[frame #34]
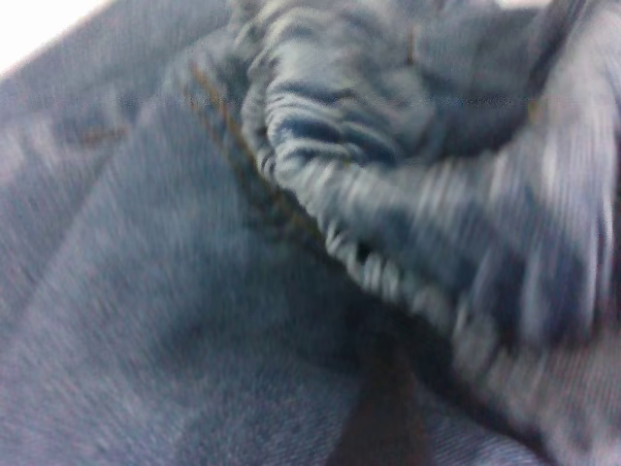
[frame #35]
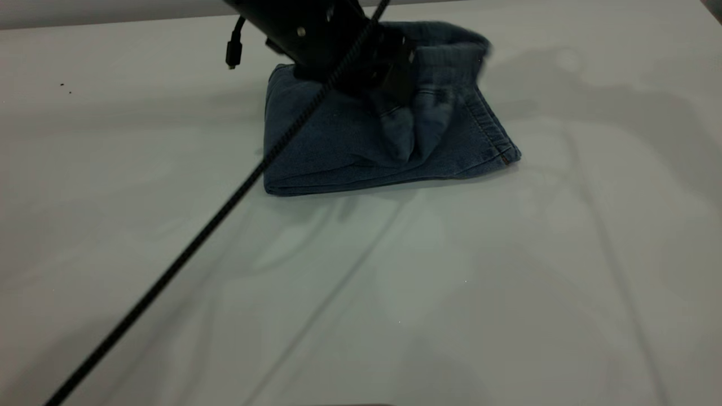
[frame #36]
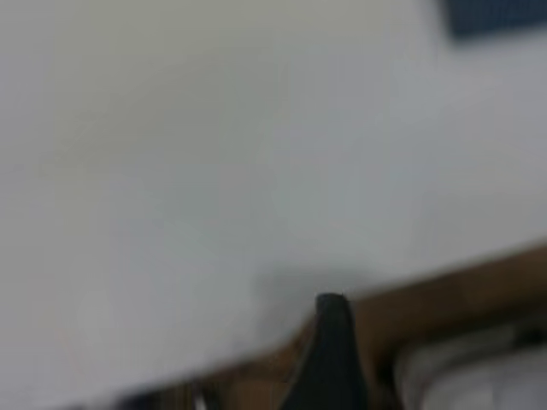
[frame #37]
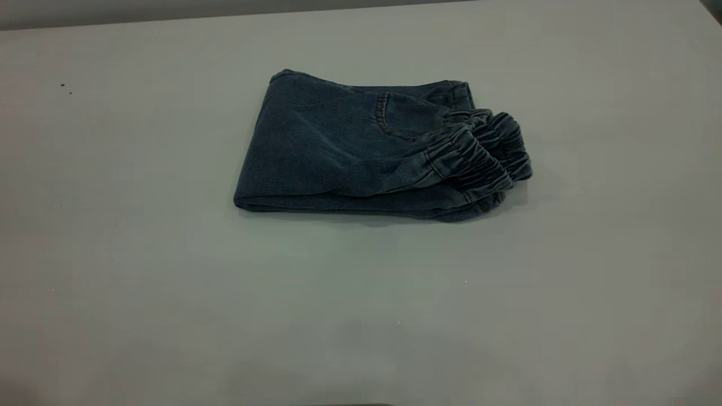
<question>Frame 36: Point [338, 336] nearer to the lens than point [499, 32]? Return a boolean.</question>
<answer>true</answer>
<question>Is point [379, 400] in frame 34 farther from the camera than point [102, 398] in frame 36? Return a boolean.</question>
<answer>false</answer>
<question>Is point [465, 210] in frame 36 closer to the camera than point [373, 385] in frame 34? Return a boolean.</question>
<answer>false</answer>
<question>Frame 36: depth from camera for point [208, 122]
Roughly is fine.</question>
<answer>about 45 cm</answer>
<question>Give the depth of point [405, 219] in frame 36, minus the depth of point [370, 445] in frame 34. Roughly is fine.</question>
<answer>35 cm</answer>
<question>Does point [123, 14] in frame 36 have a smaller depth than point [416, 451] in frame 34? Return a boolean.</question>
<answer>false</answer>
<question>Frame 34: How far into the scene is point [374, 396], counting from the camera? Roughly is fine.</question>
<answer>about 10 cm</answer>
